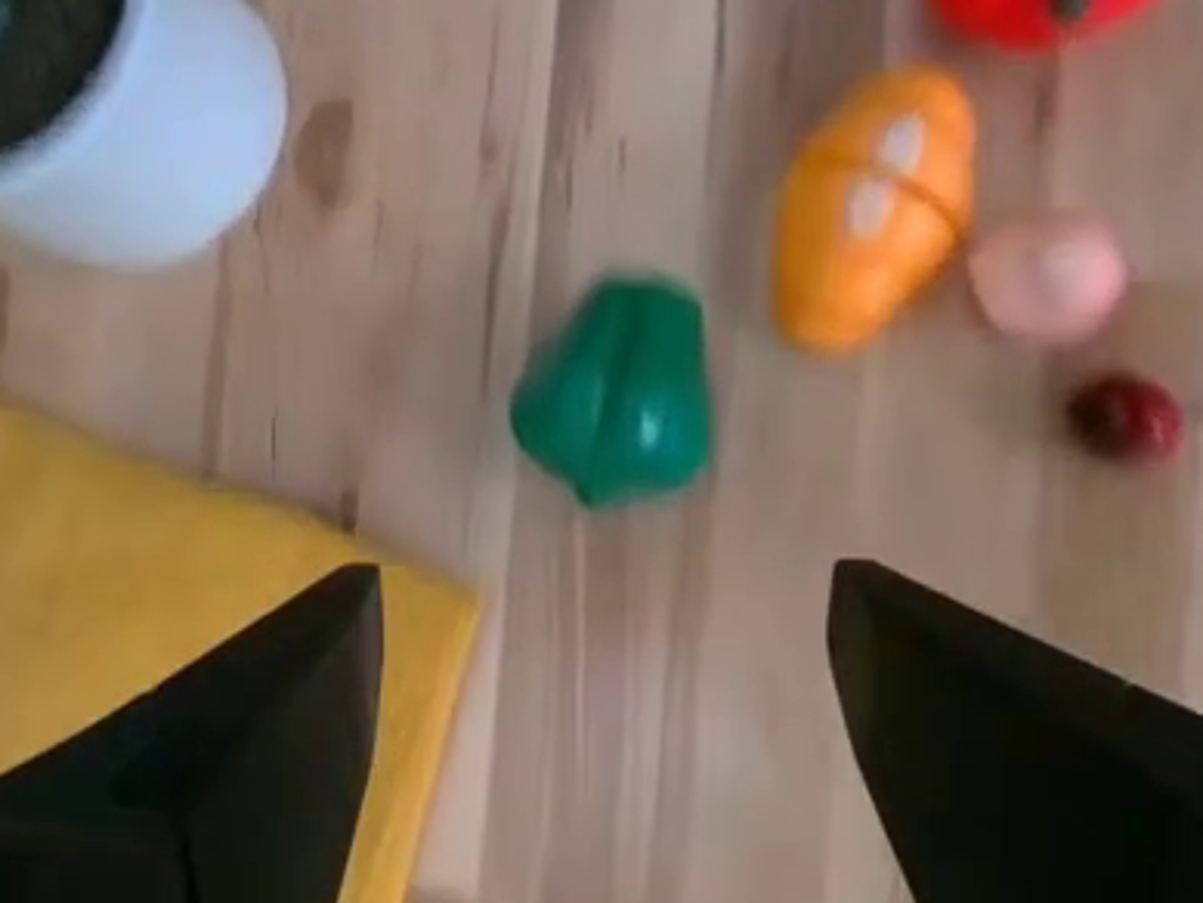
Which one is the better candidate to be covered up by placing the other over it, the green toy pepper near (610, 400) or the red cherry near (1127, 415)?

the red cherry

Should someone behind the camera, looking the same way, grab the red cherry near (1127, 415) with their left or right hand to avoid reaching across their body?

right

Which side edge of the image does the red cherry near (1127, 415) manage to be nearer to than the green toy pepper near (610, 400), right or left?

right

If claim one is that the green toy pepper near (610, 400) is narrower than the red cherry near (1127, 415) and claim two is that the green toy pepper near (610, 400) is wider than the red cherry near (1127, 415), which is accurate, claim one or claim two?

claim two

